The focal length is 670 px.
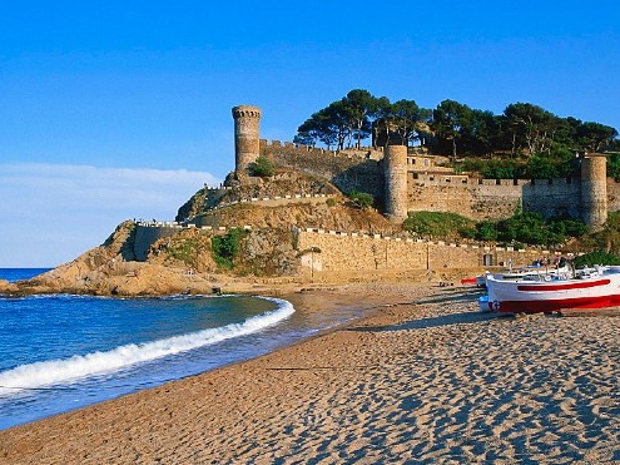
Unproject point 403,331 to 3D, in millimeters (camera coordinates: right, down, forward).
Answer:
(2552, 2685, 18192)

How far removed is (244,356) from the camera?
55.0 ft

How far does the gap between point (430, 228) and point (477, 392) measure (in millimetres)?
42792

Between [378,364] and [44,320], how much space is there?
19.6 meters

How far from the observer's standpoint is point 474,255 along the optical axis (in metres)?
48.1

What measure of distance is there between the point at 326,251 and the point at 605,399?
125 ft

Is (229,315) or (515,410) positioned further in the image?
(229,315)

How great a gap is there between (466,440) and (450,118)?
6490 cm

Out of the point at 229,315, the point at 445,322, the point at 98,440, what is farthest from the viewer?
the point at 229,315

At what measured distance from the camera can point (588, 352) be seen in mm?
11127

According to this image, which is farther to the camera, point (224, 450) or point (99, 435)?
point (99, 435)

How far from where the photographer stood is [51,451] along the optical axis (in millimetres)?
9118

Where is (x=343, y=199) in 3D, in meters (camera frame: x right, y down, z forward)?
(2.71, -2.60, 53.66)

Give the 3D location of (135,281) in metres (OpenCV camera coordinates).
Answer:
(-10.51, 2.95, 41.02)

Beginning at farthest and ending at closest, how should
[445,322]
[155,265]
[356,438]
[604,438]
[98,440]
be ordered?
[155,265], [445,322], [98,440], [356,438], [604,438]

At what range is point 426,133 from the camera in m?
71.7

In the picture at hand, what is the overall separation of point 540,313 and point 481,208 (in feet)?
126

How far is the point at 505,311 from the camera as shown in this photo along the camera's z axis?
17931mm

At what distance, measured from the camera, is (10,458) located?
897 cm

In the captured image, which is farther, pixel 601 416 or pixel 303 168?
pixel 303 168

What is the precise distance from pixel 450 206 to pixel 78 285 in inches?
1145

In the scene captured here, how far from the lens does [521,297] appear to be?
17345mm

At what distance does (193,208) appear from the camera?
58234 mm
